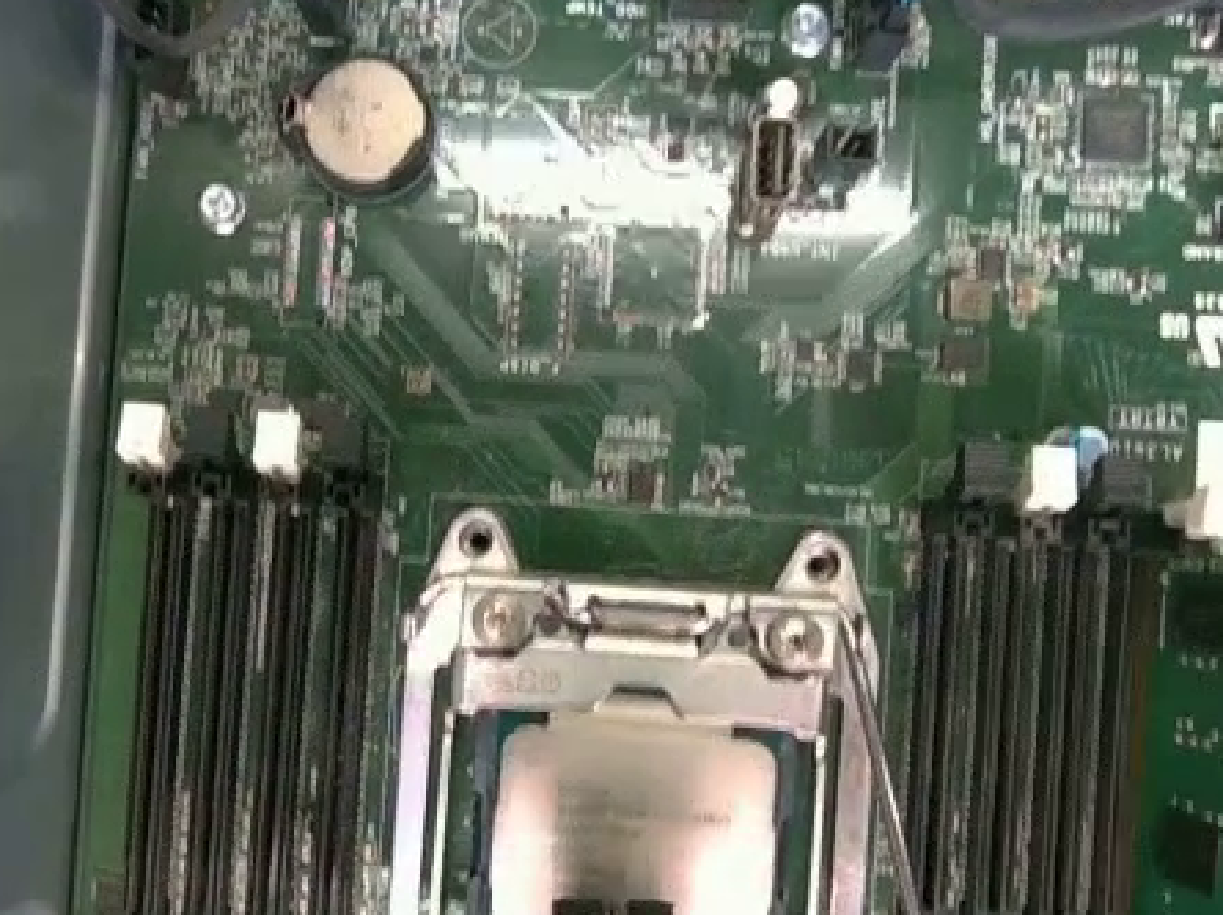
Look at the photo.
### Taking image rows numbered from the top, is the row of the coin battery seen at 355,125 minus the row of the thin locking lever positive or negative?
negative

### In a pixel editor, which arrow, left or right, would you hold to drag a marker placed on the coin battery seen at 355,125 over to the thin locking lever?
right

### Sweeping the gripper from the image's right edge toward its left edge, which object does it meet first, the thin locking lever or the coin battery seen at 355,125?
the thin locking lever

